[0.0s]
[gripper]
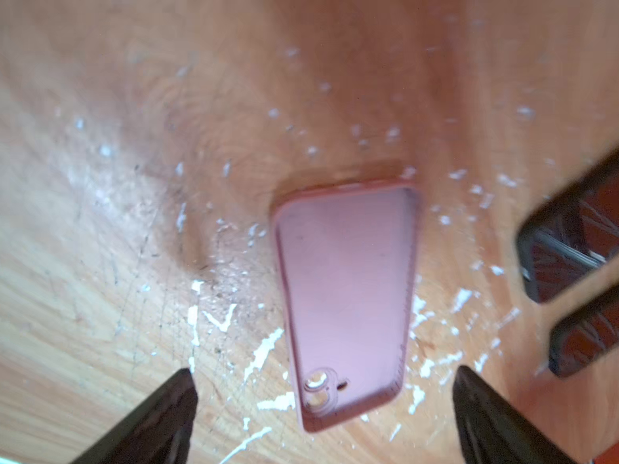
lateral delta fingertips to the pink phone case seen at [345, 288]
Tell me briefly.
Should be 0.6 in right.
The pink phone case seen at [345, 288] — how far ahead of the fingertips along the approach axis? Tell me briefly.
Roughly 2.2 in.
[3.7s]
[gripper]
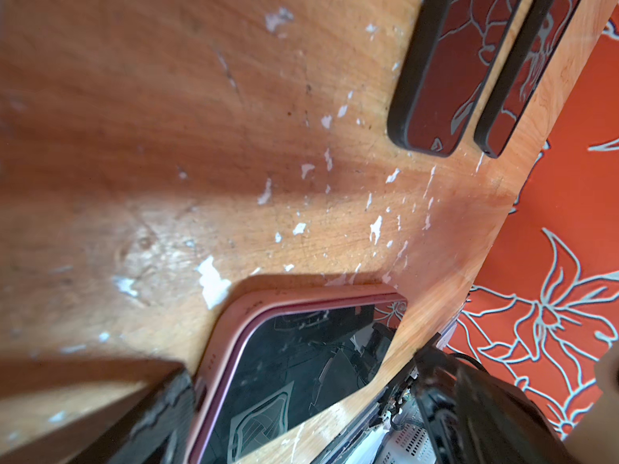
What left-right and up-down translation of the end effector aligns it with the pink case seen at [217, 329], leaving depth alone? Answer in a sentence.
That's 1.4 in left and 0.6 in up.
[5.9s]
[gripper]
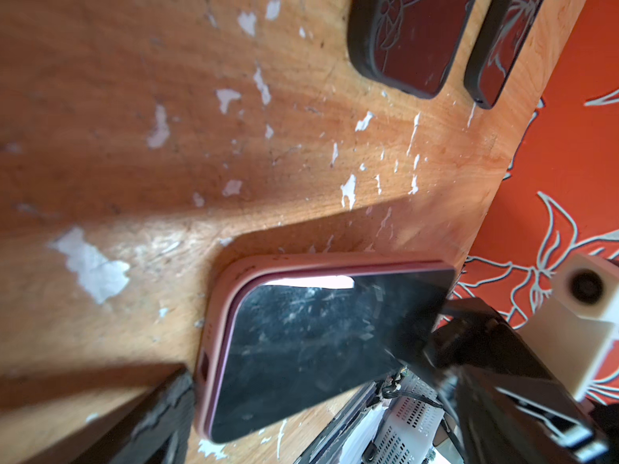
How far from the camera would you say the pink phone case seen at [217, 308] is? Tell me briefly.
Around 3.4 in.
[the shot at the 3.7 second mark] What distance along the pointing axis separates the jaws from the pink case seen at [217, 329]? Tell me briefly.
Estimated 0.4 in.
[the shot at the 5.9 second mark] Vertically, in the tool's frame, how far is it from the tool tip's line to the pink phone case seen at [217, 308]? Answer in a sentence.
Jog 1.1 in up.
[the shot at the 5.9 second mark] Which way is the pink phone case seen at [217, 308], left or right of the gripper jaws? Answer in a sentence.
I'd say left.
